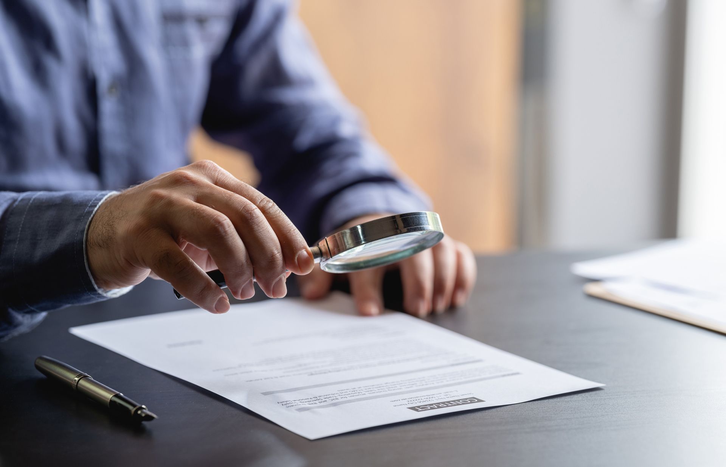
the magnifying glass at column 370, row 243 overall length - 17.1 centimetres
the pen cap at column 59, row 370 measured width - 1.1 centimetres
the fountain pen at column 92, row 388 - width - 1.0 centimetres
